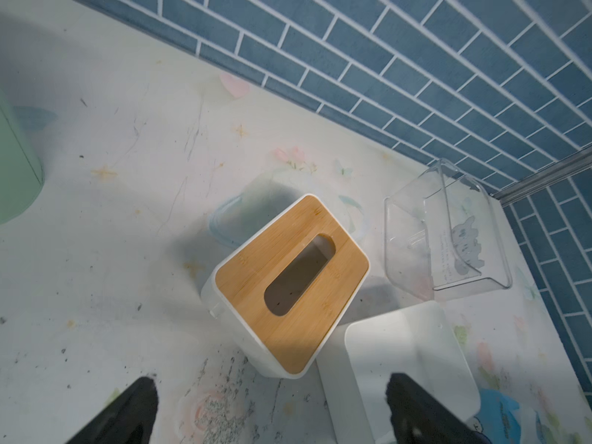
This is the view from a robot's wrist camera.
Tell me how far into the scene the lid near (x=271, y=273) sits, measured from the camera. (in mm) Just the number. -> 243
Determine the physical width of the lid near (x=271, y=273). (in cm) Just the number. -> 11.5
